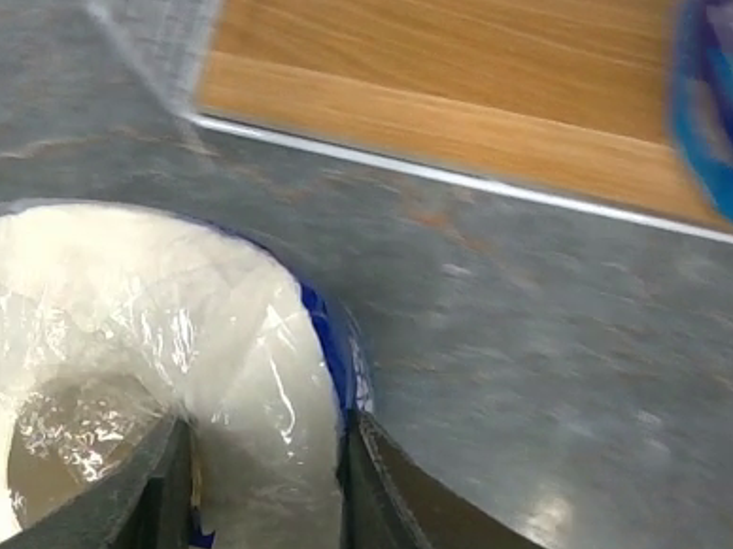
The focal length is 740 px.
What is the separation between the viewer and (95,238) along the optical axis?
0.446 ft

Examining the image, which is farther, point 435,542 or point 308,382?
point 308,382

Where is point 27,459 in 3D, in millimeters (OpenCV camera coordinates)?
(-65, 36, 133)

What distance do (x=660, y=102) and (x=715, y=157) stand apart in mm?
33

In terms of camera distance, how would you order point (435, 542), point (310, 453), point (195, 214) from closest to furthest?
point (435, 542), point (310, 453), point (195, 214)

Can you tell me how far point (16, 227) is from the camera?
5.42 inches

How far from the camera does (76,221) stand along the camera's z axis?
0.137 meters

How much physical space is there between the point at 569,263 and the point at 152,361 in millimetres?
155

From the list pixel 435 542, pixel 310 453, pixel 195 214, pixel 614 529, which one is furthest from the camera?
pixel 195 214

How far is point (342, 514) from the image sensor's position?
126 mm

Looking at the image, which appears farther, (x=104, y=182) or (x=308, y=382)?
(x=104, y=182)

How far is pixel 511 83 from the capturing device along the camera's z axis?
0.797 feet

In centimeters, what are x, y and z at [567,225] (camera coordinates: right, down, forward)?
(6.4, -1.5, 24.8)

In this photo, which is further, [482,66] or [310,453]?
[482,66]

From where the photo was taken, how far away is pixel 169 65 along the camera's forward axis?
264mm

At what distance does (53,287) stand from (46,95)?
0.159m

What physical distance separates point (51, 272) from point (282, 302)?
4.5cm

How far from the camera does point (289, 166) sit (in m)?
0.256

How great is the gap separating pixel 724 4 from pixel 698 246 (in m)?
0.079

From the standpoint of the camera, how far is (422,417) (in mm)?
242

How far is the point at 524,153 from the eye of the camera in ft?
0.787

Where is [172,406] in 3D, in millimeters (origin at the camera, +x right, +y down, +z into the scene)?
(-36, 24, 132)

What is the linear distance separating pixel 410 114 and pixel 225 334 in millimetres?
132
